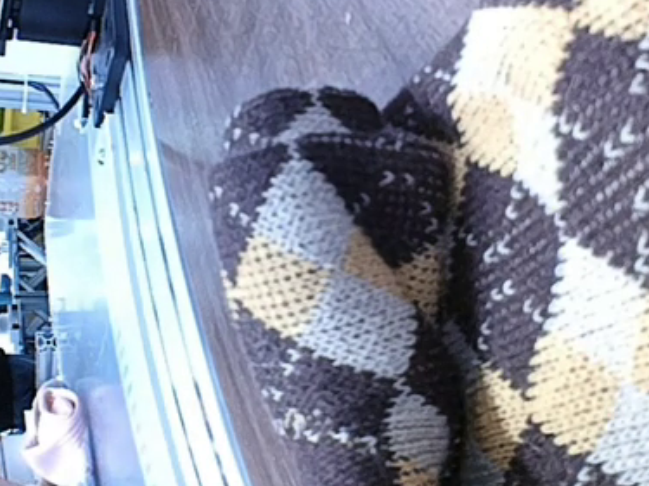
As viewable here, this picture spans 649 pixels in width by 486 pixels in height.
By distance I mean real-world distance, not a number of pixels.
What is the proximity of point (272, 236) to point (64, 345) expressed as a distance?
0.571 m

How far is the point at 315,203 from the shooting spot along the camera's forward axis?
0.080 m

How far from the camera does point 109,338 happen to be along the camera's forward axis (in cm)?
33.8

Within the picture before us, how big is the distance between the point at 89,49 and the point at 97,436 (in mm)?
284

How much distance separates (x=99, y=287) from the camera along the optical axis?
1.183 ft

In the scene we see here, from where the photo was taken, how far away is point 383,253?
0.081 metres

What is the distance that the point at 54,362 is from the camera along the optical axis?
0.687m

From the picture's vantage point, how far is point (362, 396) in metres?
0.074

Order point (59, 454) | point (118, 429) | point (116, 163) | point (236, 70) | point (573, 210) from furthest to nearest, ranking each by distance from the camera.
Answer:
point (59, 454), point (118, 429), point (116, 163), point (236, 70), point (573, 210)

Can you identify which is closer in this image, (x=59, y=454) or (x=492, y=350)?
(x=492, y=350)

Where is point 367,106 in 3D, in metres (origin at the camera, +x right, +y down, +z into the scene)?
(0.007, -0.021, 0.090)

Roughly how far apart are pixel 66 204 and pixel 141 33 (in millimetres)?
294

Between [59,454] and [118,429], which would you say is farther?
[59,454]

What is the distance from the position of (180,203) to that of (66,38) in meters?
0.227

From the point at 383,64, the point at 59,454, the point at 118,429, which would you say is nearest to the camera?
the point at 383,64

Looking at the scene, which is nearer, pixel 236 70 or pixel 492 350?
pixel 492 350

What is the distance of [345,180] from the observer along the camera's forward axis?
0.081m

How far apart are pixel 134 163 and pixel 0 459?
2.753 feet

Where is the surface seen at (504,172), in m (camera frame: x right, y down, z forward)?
(0.023, -0.009, 0.073)

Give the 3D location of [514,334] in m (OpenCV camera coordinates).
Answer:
(0.024, 0.012, 0.072)

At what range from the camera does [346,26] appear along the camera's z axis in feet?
0.381

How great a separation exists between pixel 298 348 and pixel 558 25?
0.054 metres

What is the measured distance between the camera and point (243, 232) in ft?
0.272
